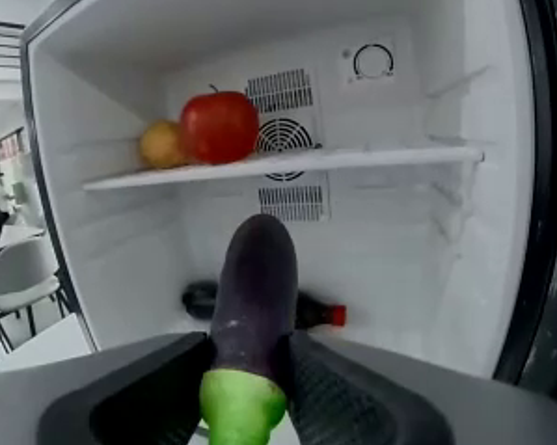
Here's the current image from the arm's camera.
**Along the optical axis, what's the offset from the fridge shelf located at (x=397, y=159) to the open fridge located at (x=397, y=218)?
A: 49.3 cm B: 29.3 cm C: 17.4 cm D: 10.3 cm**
C: 17.4 cm

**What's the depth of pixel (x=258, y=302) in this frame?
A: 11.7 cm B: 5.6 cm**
A: 11.7 cm

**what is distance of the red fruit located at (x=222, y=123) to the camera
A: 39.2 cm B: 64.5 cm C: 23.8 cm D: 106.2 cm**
C: 23.8 cm

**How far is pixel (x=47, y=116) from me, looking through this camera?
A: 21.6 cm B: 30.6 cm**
A: 21.6 cm

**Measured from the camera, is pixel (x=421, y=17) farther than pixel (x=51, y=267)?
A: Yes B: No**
B: No

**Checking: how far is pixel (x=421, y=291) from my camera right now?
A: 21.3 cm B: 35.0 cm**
B: 35.0 cm

